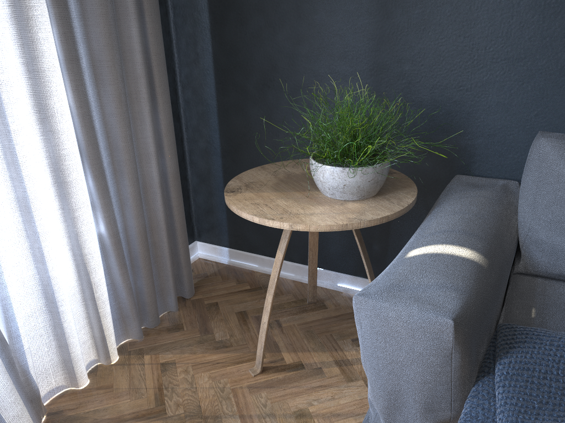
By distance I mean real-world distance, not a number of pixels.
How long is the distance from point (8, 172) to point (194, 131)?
96 cm

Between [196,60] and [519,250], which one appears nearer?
[519,250]

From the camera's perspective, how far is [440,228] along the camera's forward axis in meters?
1.24

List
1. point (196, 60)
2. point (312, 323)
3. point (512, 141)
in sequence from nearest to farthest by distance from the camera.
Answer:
point (512, 141) < point (312, 323) < point (196, 60)

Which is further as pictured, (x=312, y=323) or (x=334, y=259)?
(x=334, y=259)

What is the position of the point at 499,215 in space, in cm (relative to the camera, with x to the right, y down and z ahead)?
(61, -1, 137)

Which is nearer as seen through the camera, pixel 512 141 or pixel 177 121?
pixel 512 141

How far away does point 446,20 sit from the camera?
1530mm

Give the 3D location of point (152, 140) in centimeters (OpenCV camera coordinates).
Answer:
(-45, -27, 169)

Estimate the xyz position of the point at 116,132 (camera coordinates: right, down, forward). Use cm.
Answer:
(-54, -28, 158)

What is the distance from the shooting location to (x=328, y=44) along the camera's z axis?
1.73m

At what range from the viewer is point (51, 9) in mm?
1302

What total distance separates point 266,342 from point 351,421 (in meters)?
0.46

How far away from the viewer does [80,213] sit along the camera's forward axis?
4.87 feet

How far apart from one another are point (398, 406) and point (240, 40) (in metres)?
1.44

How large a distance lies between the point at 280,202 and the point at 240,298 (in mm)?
777

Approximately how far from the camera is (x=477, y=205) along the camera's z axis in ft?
4.50

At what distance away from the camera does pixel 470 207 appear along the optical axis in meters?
1.35

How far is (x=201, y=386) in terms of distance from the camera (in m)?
1.59

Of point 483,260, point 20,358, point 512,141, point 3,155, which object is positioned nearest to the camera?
point 483,260

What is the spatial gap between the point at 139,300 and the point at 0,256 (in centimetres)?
64

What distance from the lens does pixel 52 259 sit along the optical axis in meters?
1.42

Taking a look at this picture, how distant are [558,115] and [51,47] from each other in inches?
58.0
